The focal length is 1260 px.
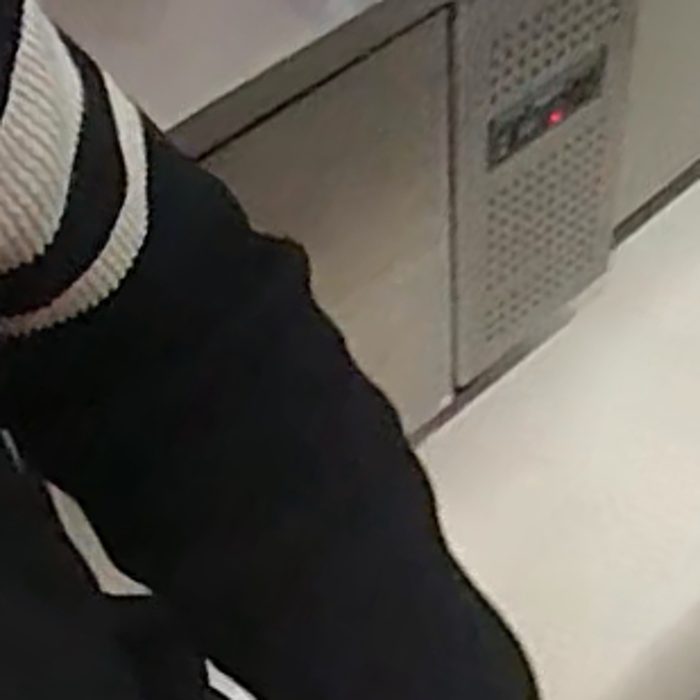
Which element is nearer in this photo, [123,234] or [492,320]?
[123,234]

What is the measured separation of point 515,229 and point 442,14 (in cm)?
35.1

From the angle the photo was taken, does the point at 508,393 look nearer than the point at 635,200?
No

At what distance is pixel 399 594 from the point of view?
0.434 metres

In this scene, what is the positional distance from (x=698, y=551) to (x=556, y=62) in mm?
686

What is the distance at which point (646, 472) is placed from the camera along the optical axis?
175.5 cm

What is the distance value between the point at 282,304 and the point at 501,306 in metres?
1.209

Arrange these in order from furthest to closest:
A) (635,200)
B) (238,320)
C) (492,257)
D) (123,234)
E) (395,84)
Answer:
1. (635,200)
2. (492,257)
3. (395,84)
4. (238,320)
5. (123,234)

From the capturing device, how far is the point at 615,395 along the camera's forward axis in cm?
182.5

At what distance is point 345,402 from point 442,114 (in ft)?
3.134

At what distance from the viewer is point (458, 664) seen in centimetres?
43.2

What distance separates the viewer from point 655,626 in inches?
64.84

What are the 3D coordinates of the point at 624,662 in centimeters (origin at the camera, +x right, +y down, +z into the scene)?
(35.6, 40.6, 163.5)

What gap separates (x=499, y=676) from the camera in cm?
43.2

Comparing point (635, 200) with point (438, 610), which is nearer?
point (438, 610)

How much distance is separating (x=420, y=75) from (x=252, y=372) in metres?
0.960

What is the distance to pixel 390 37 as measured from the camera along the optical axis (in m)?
1.319

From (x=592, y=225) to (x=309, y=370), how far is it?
1318 millimetres

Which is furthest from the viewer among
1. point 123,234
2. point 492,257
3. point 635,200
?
point 635,200

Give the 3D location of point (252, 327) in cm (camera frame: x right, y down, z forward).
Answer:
(-3.2, -0.7, 41.4)

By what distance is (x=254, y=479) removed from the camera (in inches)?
16.88

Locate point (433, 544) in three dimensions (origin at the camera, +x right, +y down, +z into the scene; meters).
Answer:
(0.029, 0.067, 0.431)

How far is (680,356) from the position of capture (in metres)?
1.823
